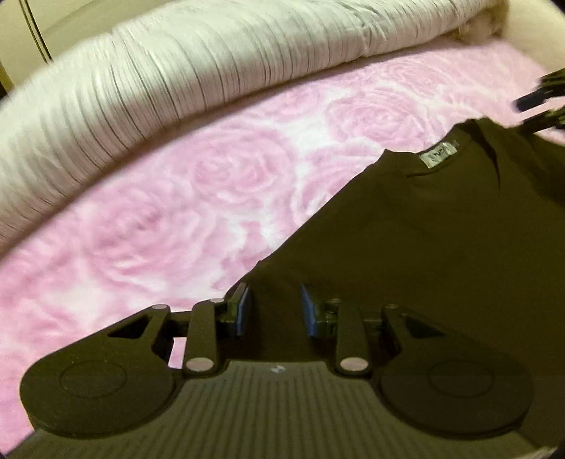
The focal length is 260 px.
Input: Checking: how far is the pink rose blanket at (159, 219) from my camera right now in millimetres? A rough figure will do. Just the number.
Output: 214
Input: Tell me the distance from the viewpoint to the black shirt at (441, 230). (in millimetres) A rough figure will do. Just the number.
Output: 184
Input: Give me the depth of the spot at pixel (435, 96). (in millimetres) A rough figure will do. Just the number.
Output: 312
Input: Find the distance between the spot at pixel (136, 138) and the camera. (in millimetres) A rough figure will do. Just the number.
Output: 250
Input: Need the farther of the spot at pixel (208, 71) and the spot at pixel (106, 253) from the camera.
Output: spot at pixel (208, 71)
Input: Compare the depth of the spot at pixel (343, 178) and the spot at pixel (111, 384); which is closer to the camera?
Output: spot at pixel (111, 384)
Input: Depth to the spot at pixel (323, 9), please. (in millimetres) A rough figure will do. Just the number.
Output: 262
Input: I need the actual distance from the black shirt at (441, 230) to the pink rose blanket at (159, 219), not the on-screen one. (in millimetres) A rough figure will do. Just the number.
Output: 236
